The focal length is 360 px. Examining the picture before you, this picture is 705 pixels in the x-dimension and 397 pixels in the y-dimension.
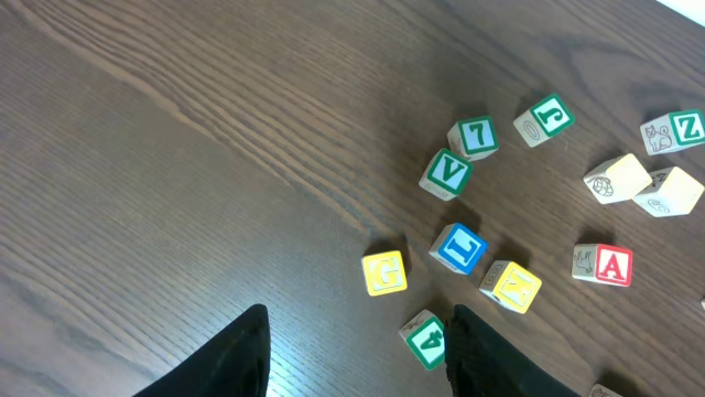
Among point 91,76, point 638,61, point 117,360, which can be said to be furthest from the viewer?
point 638,61

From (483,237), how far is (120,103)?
13.55 inches

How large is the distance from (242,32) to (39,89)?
0.19 metres

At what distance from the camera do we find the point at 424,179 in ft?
0.97

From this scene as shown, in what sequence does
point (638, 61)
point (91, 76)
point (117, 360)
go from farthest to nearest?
point (638, 61), point (91, 76), point (117, 360)

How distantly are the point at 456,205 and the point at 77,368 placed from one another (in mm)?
341

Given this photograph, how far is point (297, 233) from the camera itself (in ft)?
1.01

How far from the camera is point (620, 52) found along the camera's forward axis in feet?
1.13

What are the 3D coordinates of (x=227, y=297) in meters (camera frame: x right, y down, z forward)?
(-0.107, 0.082, 0.298)

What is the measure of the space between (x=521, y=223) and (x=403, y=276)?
0.403 ft

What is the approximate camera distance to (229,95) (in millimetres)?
323

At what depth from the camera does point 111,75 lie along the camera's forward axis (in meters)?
0.32

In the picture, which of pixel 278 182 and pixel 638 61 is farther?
pixel 638 61

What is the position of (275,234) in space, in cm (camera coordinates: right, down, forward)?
(-6.8, 3.0, 30.7)

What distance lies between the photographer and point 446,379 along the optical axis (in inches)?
11.58

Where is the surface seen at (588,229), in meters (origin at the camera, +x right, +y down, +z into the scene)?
(0.208, 0.028, 0.317)

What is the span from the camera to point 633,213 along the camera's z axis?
0.32 m

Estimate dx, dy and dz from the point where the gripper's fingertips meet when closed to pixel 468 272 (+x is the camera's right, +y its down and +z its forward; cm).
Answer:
(8.9, 2.4, 18.2)

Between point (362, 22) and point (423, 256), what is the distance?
0.23 m

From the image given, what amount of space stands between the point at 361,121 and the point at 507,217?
15.5 centimetres

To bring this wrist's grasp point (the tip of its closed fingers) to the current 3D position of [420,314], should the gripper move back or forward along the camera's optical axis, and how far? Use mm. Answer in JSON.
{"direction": "forward", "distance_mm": 200}

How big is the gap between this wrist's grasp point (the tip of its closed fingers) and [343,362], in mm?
222

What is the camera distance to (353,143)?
321mm

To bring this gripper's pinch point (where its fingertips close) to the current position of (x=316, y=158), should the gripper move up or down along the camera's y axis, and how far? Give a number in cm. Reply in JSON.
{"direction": "up", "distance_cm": 7.0}

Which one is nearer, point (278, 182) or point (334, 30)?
point (278, 182)

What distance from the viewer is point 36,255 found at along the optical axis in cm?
29.8
